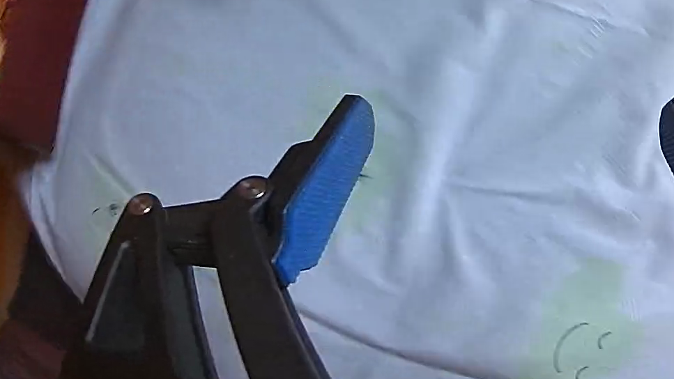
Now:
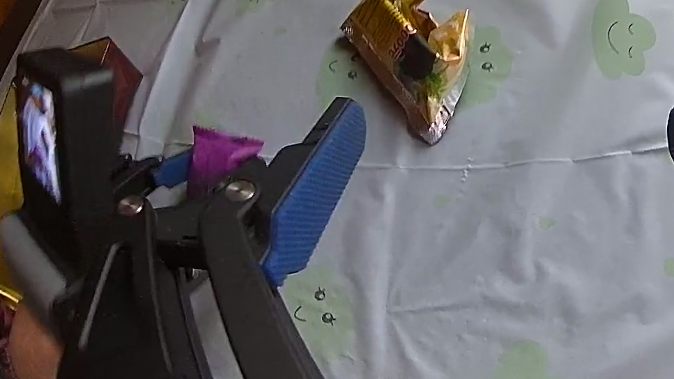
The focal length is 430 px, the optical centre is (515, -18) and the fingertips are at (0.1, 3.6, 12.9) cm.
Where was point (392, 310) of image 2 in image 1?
[451, 181]
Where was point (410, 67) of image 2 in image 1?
out of view
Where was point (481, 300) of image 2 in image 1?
[572, 196]
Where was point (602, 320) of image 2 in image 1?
out of view
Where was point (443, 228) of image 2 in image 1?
[553, 88]
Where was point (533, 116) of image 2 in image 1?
out of view
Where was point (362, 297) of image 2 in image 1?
[415, 154]
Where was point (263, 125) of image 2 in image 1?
out of view
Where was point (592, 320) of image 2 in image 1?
out of view
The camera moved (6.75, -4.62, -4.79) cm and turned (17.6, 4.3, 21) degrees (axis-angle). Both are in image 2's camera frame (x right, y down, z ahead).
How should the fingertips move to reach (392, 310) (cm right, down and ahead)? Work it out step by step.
Match in image 1: (451, 181)
Lens distortion: too large to triangulate
Depth ≈ 17.1 cm
Right of the camera ≈ -6.5 cm
Down from the camera ≈ 17.3 cm
From the fingertips = (right, down, depth) − fingertips = (-6.5, 17.3, 17.1) − (0.1, 3.6, 12.9) = (-6.6, 13.7, 4.2) cm
Between the fingers? no
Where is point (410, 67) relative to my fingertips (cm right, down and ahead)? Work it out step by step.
Match in image 1: out of view, so can't triangulate
Depth ≈ 25.6 cm
Right of the camera ≈ -6.5 cm
Down from the camera ≈ 5.2 cm
From the fingertips = (right, down, depth) − fingertips = (-6.5, 5.2, 25.6) − (0.1, 3.6, 12.9) = (-6.6, 1.6, 12.7) cm
Between the fingers? no
